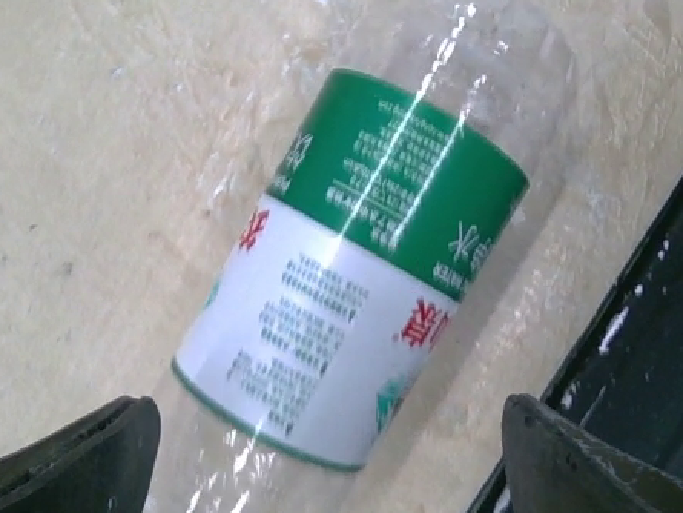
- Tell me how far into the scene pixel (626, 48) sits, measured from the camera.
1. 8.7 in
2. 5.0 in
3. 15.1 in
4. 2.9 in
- 1.
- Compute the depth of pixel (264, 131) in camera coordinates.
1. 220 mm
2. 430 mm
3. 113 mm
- 1.
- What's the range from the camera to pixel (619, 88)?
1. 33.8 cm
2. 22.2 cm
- 2.
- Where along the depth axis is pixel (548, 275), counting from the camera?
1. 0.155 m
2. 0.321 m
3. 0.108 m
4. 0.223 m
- 4.
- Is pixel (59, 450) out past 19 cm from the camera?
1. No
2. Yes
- 1.
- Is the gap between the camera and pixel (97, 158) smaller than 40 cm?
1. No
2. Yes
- 2.
